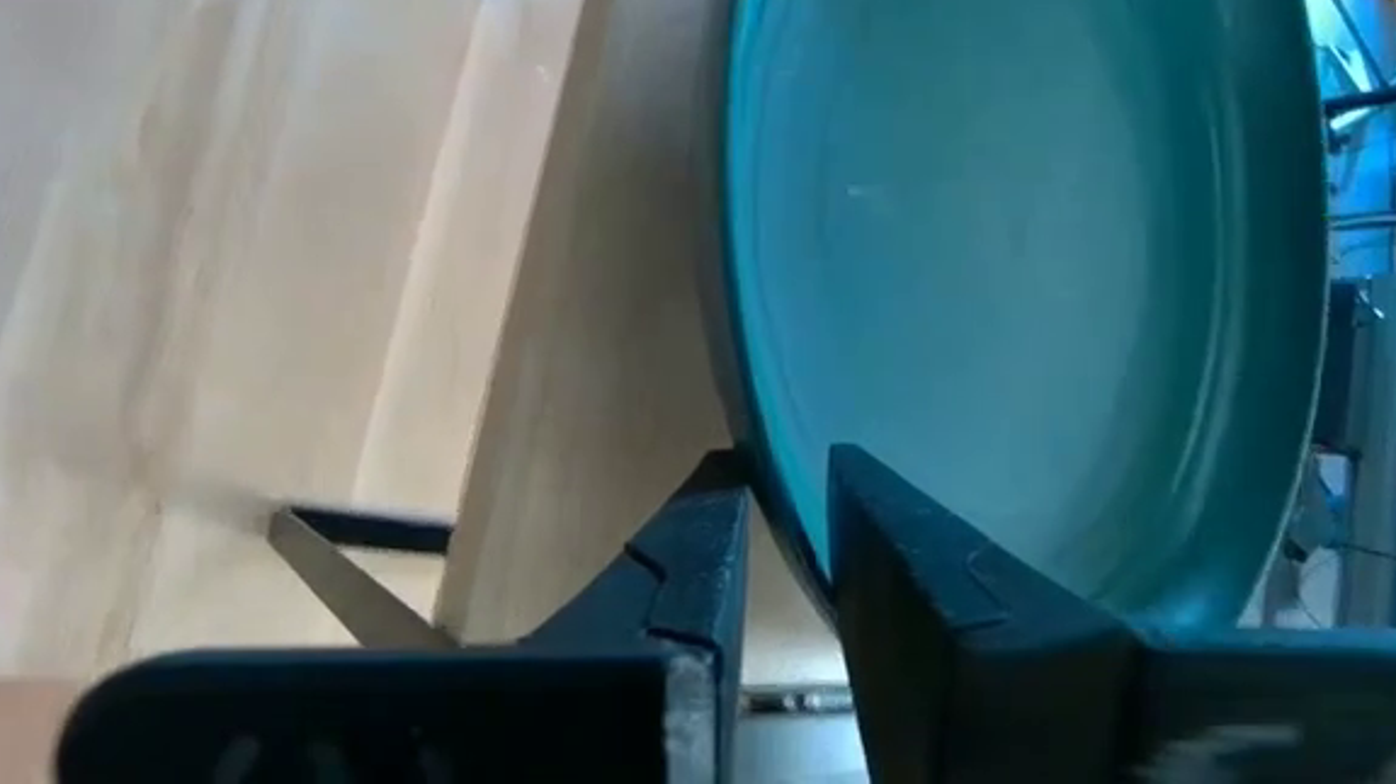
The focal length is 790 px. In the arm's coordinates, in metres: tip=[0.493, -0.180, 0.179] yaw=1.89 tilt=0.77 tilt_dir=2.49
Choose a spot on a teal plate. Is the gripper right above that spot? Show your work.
Teal plate: at (1025, 212)
Going straight down, the gripper lands at: (656, 464)
Error right in the image ≈ 0.079 m
Error up in the image ≈ 0.051 m
Image right, in the arm's axes = (cos(yaw), sin(yaw)) = (cos(1.89), sin(1.89)) = (-0.314, 0.949)
Image up, in the arm's axes = (-sin(yaw), cos(yaw)) = (-0.949, -0.314)
Move = error right × image right + error up × image up = 0.079 × (-0.314, 0.949) + 0.051 × (-0.949, -0.314) = (-0.073, 0.059) m
Goal = tip + move = (0.493, -0.180) + (-0.073, 0.059) = (0.420, -0.121) m
Distance to move = √((-0.073)² + 0.059²) = 0.094 m
Lined up (within 0.02 m)? 0.094 ≥ 0.02, so no
